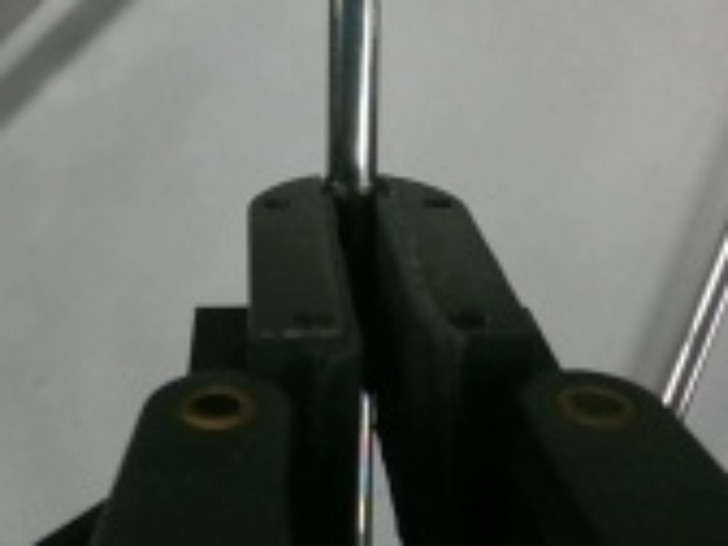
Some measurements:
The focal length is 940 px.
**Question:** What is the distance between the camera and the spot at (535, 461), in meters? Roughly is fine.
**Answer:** The spot at (535, 461) sits about 0.07 meters away.

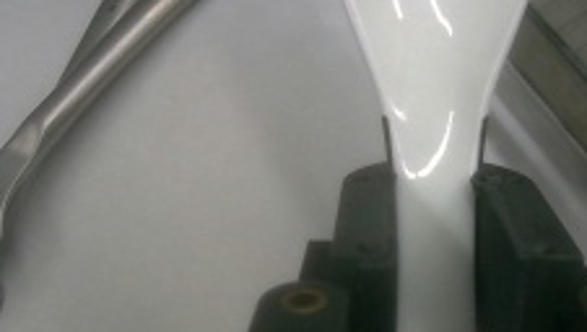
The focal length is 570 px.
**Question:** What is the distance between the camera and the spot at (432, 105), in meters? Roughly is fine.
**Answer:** The spot at (432, 105) sits about 0.09 meters away.

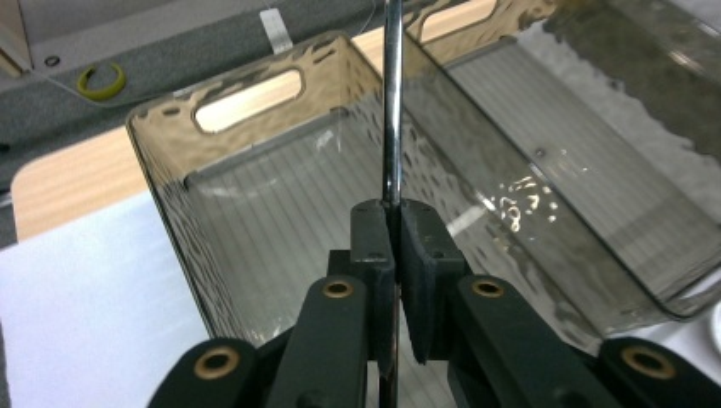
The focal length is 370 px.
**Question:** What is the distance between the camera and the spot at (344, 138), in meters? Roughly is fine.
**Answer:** The spot at (344, 138) sits about 0.31 meters away.

